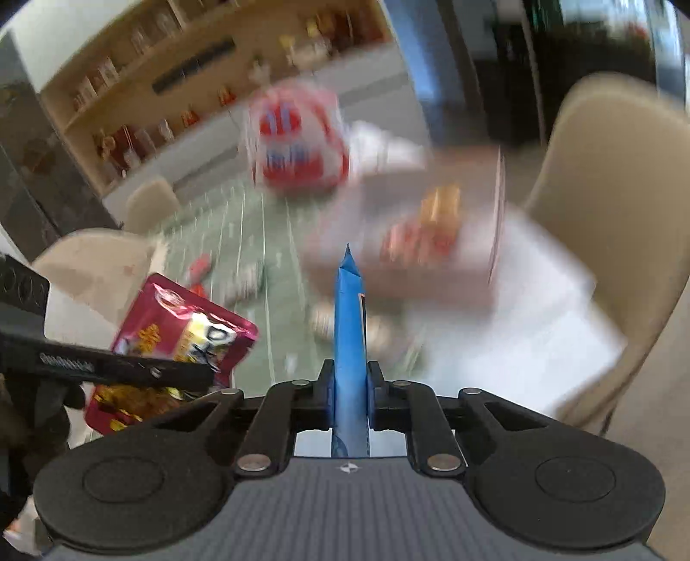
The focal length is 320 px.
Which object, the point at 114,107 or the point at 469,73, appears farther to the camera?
the point at 469,73

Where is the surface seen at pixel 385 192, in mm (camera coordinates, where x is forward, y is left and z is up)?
(456, -54, 144)

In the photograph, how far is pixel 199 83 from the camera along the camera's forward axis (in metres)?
1.30

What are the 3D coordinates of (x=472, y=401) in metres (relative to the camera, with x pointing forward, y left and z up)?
(0.080, -0.034, -0.031)

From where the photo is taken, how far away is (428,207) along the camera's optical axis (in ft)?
1.14

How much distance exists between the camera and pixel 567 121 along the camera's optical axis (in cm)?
47.3

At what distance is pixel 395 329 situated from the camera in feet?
1.02

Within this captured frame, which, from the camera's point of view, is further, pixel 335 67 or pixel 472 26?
pixel 472 26

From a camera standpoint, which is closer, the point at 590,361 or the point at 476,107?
the point at 590,361

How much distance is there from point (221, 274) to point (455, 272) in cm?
39.0

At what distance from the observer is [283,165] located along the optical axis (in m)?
0.55

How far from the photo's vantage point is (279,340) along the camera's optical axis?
0.35 meters

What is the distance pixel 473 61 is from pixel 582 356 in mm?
2401

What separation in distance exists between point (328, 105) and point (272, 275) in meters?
0.30

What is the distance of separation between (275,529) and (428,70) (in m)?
3.71

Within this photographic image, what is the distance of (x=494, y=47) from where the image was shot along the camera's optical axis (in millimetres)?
1641

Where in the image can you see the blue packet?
(349, 337)

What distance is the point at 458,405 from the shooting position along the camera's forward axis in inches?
3.30
